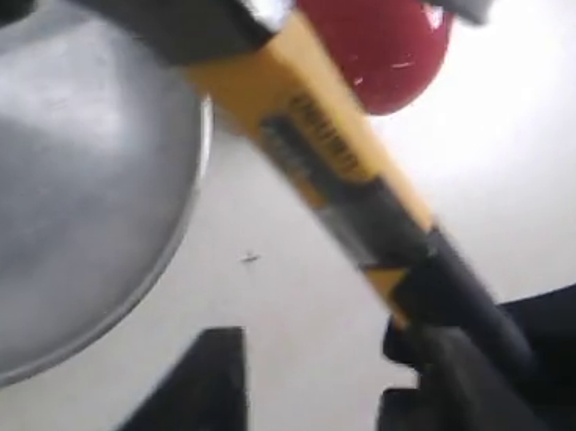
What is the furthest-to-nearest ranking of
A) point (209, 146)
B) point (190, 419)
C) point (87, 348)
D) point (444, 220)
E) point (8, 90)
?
1. point (444, 220)
2. point (209, 146)
3. point (87, 348)
4. point (8, 90)
5. point (190, 419)

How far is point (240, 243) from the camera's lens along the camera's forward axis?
346mm

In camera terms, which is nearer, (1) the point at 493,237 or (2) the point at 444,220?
(2) the point at 444,220

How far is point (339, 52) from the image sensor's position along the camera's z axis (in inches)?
12.60

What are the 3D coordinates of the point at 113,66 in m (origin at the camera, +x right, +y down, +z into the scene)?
(-0.066, -0.057, 0.295)

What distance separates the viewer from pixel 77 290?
0.925ft

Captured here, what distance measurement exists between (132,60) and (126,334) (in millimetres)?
105

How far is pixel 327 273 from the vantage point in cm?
38.4

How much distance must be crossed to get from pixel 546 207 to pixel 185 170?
12.86 inches

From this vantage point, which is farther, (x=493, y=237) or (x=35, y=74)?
(x=493, y=237)

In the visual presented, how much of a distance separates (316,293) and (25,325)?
149mm

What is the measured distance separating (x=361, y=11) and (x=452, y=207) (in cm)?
18.0

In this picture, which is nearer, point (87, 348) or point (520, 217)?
point (87, 348)

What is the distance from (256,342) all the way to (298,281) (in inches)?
1.48

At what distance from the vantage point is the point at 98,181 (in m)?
0.291

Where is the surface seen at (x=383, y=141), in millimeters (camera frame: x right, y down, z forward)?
(53, -41, 420)

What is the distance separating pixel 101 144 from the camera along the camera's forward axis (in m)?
0.292

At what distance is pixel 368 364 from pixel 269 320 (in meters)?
0.074

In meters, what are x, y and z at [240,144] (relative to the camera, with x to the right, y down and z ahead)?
(-0.021, -0.032, 0.349)

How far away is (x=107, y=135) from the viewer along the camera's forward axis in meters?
0.294

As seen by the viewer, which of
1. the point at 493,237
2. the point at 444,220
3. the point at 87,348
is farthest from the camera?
the point at 493,237

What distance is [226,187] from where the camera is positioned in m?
0.342

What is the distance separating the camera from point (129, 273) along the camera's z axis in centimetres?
29.2
